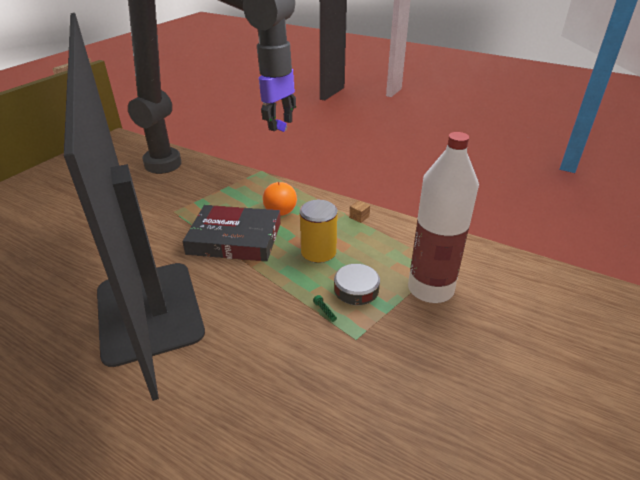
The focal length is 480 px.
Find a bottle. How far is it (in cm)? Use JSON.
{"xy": [443, 222], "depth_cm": 77.8}
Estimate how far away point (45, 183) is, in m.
1.235
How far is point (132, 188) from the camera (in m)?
0.699
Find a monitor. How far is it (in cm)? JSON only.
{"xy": [178, 289], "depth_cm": 90.3}
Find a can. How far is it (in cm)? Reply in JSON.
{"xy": [318, 231], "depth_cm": 92.4}
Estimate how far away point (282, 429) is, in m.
0.686
